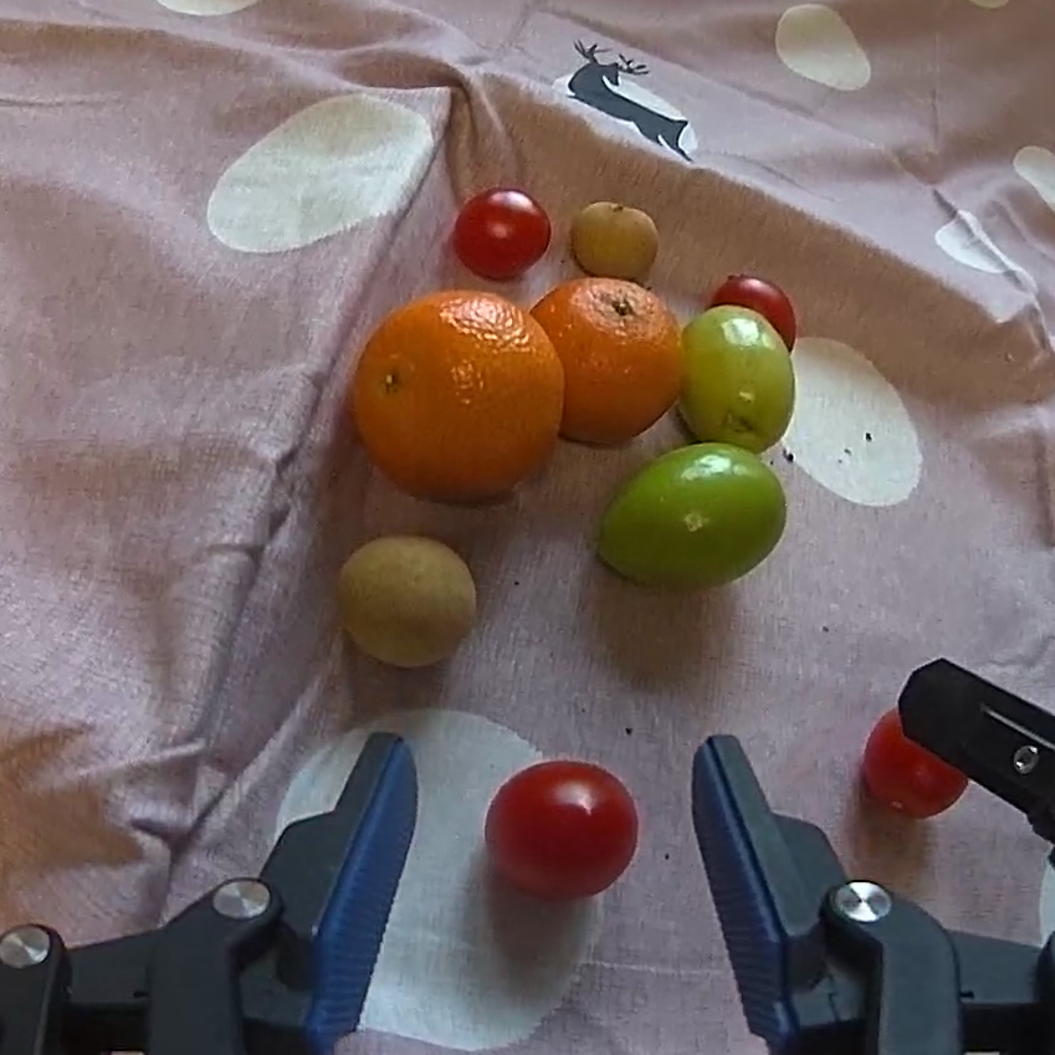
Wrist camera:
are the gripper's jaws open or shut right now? they're open
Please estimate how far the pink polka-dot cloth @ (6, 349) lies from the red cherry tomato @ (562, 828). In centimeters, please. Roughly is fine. Straight line: 17 centimetres.
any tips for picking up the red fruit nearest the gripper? close the fingers slowly and squeeze gently so it doesn't burst or roll away.
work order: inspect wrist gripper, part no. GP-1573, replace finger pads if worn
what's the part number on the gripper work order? the part number is GP-1573.
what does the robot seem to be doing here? it looks like it's about to pick up small fruits from the cloth.
